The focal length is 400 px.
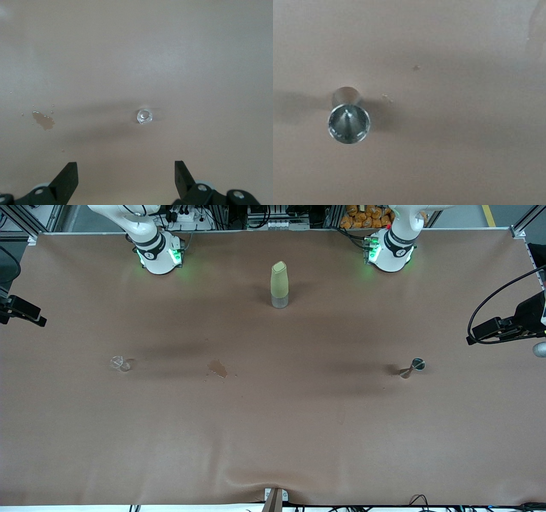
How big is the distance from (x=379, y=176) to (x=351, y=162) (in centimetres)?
4.7

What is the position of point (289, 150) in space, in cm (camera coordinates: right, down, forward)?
(-17.1, 6.8, 56.9)

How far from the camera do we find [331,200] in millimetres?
597

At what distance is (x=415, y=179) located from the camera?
613mm

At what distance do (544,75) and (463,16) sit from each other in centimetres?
15.6

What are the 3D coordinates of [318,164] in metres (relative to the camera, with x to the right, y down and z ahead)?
(-0.133, 0.089, 0.580)

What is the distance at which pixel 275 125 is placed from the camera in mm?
557

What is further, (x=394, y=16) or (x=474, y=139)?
(x=474, y=139)

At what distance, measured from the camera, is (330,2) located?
0.534 m

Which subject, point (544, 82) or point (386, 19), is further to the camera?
point (544, 82)

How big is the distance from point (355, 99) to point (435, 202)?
0.207 meters

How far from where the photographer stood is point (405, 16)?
0.556 metres

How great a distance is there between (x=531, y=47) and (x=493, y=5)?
86mm

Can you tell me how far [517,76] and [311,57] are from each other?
11.91 inches

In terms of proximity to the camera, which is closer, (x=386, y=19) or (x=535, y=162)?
(x=386, y=19)

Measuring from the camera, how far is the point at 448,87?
0.590 m

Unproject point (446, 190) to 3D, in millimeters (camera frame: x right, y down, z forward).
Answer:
(55, 133, 626)

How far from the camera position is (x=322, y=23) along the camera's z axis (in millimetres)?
538

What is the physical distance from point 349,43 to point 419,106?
135 millimetres

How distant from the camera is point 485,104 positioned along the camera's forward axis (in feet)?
1.988

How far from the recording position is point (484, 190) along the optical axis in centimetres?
63.7
